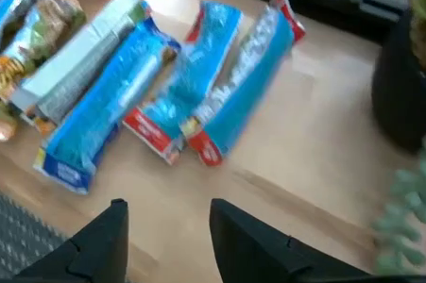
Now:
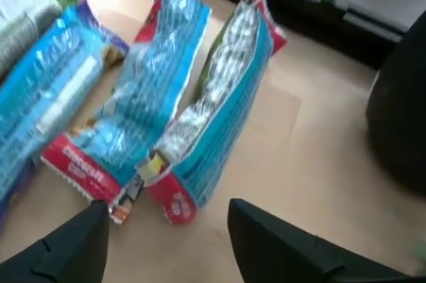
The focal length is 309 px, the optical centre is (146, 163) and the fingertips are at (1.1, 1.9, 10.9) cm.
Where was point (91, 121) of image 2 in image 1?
[152, 99]
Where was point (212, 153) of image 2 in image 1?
[232, 118]
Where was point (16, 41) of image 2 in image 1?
[106, 50]
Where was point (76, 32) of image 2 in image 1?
[144, 40]
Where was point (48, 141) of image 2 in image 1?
[127, 111]
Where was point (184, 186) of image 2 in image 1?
[212, 140]
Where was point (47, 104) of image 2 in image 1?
[126, 88]
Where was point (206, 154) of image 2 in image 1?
[228, 118]
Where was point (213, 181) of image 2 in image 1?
[233, 137]
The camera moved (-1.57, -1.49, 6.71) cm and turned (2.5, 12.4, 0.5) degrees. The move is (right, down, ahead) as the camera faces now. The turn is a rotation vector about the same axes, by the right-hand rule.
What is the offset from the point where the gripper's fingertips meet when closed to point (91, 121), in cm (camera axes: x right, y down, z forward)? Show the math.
In image 1: (152, 99)
Lens distortion: small
Corrected for the turn = (152, 99) rotated by (-2.5, -12.4, -0.5) degrees = (84, 112)
Shift in y = 112 - 121 = -9 px, too small to triangulate
Depth ~ 12.6 cm
Right of the camera = (x - centre x) * depth / focal length = (91 - 146) * 12.6 / 309 = -2.2 cm
Down from the camera = (y - centre y) * depth / focal length = (121 - 163) * 12.6 / 309 = -1.7 cm
Offset = (right, down, depth) - fingertips = (-2.2, -1.7, 12.6) - (1.1, 1.9, 10.9) = (-3.3, -3.6, 1.7) cm
Between the fingers? no
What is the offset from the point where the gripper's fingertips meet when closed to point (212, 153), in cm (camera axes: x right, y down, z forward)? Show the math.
In image 1: (232, 118)
Lens distortion: small
Corrected for the turn = (232, 118) rotated by (-2.5, -12.4, -0.5) degrees = (162, 133)
Shift in x = 162 - 212 = -50 px
Pixels from centre = 162 - 146 = 16 px
Depth = (focal length * move right - pixels from centre * move ahead) / shift = (309 * (-1.57) - 16 * 6.71) / (-50) = (-485.13 - 107.36) / (-50) = -592.49 / (-50) = 11.8 cm
Right of the camera = (x - centre x) * depth / focal length = (212 - 146) * 11.8 / 309 = 2.5 cm
Down from the camera = (y - centre y) * depth / focal length = (153 - 163) * 11.8 / 309 = -0.4 cm
Offset = (right, down, depth) - fingertips = (2.5, -0.4, 11.8) - (1.1, 1.9, 10.9) = (1.4, -2.3, 0.9) cm
Between the fingers? no
